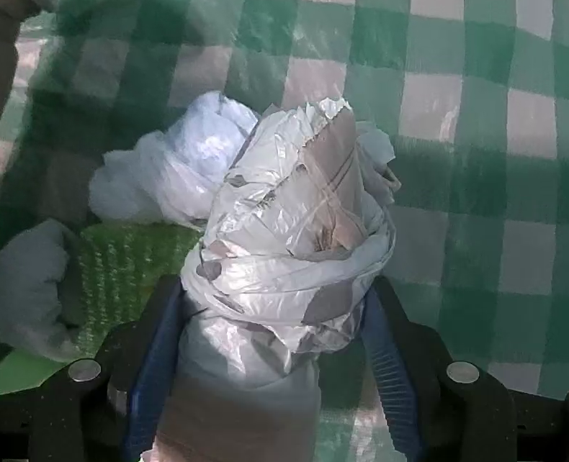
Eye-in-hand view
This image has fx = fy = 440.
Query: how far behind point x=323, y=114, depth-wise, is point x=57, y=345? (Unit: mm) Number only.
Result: 63
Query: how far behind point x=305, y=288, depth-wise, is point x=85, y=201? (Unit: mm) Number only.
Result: 111
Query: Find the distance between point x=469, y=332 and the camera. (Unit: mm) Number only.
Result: 189
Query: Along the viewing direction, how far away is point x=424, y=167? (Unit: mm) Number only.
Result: 201
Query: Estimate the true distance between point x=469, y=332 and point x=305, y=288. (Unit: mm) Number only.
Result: 127
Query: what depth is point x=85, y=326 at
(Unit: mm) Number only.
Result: 174
